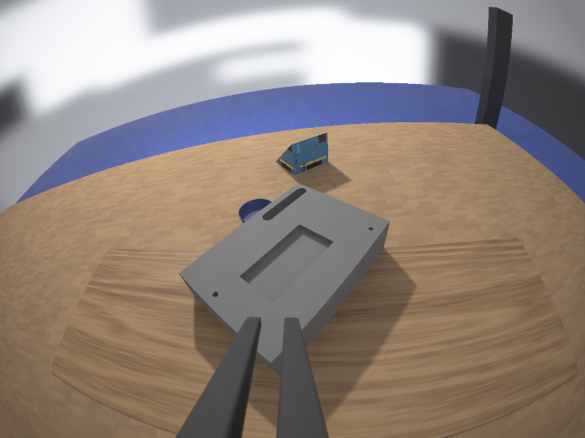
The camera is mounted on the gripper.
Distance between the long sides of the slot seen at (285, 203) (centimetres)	1.4
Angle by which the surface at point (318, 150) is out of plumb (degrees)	0
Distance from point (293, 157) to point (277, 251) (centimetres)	21.3
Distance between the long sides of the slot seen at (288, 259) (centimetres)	4.6
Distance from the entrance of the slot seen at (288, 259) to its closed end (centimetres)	0.7
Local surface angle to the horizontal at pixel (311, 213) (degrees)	0
